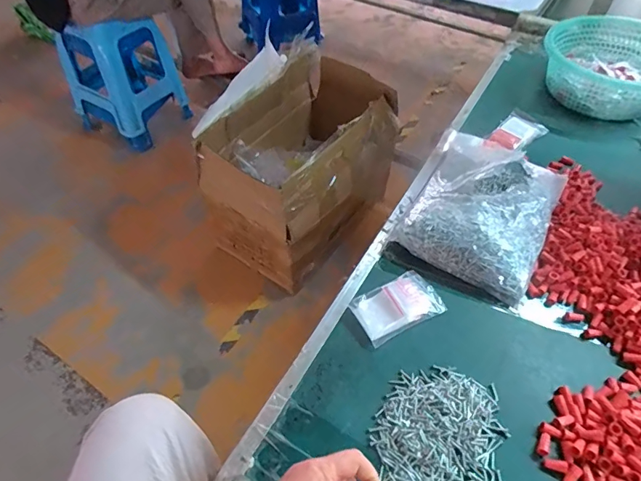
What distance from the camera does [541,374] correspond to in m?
0.524

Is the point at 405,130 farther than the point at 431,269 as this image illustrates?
Yes

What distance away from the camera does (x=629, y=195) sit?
0.723m

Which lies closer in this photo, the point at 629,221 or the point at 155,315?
the point at 629,221

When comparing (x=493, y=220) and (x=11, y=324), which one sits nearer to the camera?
(x=493, y=220)

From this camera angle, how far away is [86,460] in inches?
20.85

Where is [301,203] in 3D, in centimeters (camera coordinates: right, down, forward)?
(-5.4, -10.5, 118.0)

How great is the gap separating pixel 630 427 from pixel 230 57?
1976 mm

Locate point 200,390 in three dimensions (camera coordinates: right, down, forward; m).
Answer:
(-0.351, 0.441, 1.241)

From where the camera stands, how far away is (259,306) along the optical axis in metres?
1.431

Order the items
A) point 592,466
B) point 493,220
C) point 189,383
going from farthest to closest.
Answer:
point 189,383 > point 493,220 > point 592,466

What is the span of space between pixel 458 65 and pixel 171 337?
80.93 inches

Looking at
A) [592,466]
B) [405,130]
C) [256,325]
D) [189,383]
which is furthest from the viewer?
[405,130]

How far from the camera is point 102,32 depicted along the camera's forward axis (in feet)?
5.218

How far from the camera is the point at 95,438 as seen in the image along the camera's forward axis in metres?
0.550

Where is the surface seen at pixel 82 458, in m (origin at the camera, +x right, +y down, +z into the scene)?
(-0.300, 0.275, 0.533)

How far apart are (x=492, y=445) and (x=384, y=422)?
0.120m

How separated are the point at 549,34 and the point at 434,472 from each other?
2.902 ft

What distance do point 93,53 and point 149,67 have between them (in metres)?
0.422

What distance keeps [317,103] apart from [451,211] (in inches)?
46.92

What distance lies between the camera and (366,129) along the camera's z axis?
4.442 feet

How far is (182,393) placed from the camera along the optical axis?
4.002 ft

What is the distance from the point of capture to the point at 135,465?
20.60 inches
